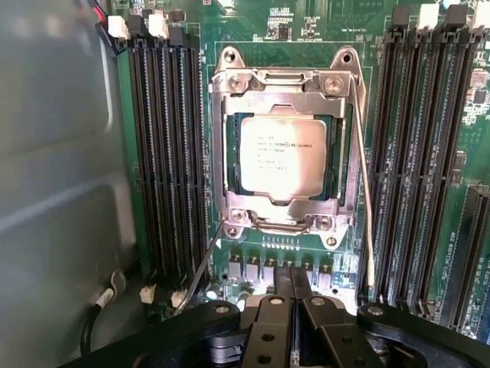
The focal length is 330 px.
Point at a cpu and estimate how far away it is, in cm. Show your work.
Location: (283, 156)
Endpoints: (282, 117), (282, 204)
Apparent size = 204 - 117 = 87 px
Physical size ~ 4.5 cm
Depth = focal length * physical size / apparent size = 330 * 4.5 / 87 = 17.1 cm
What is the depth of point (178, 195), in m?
0.191
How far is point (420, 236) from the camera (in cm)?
17.1
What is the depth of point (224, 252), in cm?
20.1
